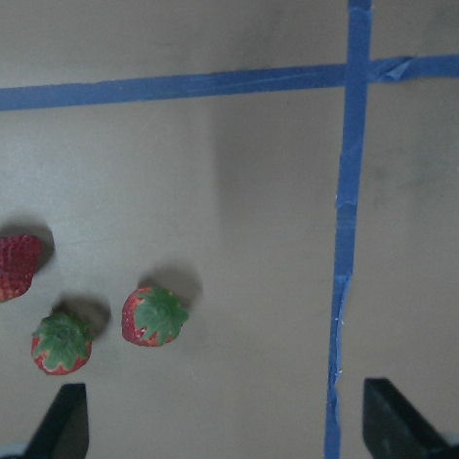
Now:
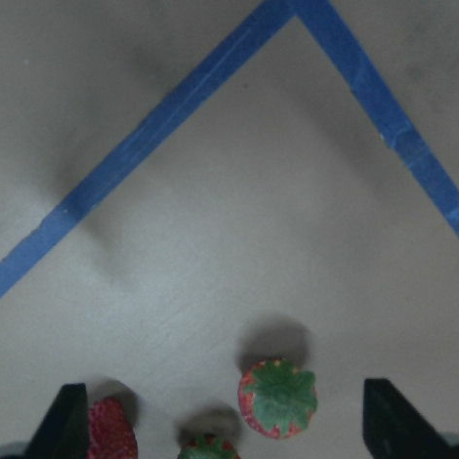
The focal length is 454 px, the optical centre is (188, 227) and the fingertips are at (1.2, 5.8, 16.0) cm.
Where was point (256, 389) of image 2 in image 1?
[147, 297]
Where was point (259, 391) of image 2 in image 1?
[149, 299]
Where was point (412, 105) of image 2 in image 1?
[364, 191]
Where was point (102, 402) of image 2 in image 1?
[30, 236]
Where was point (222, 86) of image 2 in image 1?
[275, 92]
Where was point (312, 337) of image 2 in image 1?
[200, 297]
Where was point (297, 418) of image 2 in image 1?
[161, 333]
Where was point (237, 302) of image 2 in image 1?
[174, 237]
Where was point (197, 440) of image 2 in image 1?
[71, 314]
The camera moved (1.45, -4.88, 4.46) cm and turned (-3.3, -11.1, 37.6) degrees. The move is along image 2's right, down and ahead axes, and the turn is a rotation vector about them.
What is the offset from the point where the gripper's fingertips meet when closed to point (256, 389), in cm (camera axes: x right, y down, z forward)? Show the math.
Same point in image 1: (147, 297)
Lens distortion: small
Without the rotation = (147, 297) rotated by (3.3, 11.1, -37.6) degrees = (272, 255)
Parallax in y = 255 - 389 = -134 px
Pixels from centre = 255 - 227 = 28 px
Depth = (focal length × move down - pixels from centre × move ahead) / parallax = (454 × (-4.88) - 28 × 4.46) / (-134) = (-2215.52 - 124.88) / (-134) = -2340.4 / (-134) = 17.5 cm
Right of the camera = (x - centre x) × depth / focal length = (256 - 188) × 17.5 / 454 = 2.6 cm
Down from the camera = (y - centre y) × depth / focal length = (389 - 227) × 17.5 / 454 = 6.2 cm
Offset = (right, down, depth) - fingertips = (2.6, 6.2, 17.5) - (1.2, 5.8, 16.0) = (1.4, 0.4, 1.5) cm
If I closed now, would that point be between the fingertips? maybe
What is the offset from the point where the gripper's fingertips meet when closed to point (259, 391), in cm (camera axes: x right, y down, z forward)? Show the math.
Same point in image 1: (149, 299)
Lens distortion: small
Without the rotation = (149, 299) rotated by (3.3, 11.1, -37.6) degrees = (275, 256)
Parallax in y = 256 - 391 = -135 px
Pixels from centre = 256 - 227 = 29 px
Depth = (focal length × move down - pixels from centre × move ahead) / parallax = (454 × (-4.88) - 29 × 4.46) / (-135) = (-2215.52 - 129.34) / (-135) = -2344.86 / (-135) = 17.4 cm
Right of the camera = (x - centre x) × depth / focal length = (259 - 188) × 17.4 / 454 = 2.7 cm
Down from the camera = (y - centre y) × depth / focal length = (391 - 227) × 17.4 / 454 = 6.3 cm
Offset = (right, down, depth) - fingertips = (2.7, 6.3, 17.4) - (1.2, 5.8, 16.0) = (1.5, 0.5, 1.4) cm
If I closed now, would that point be between the fingertips? maybe
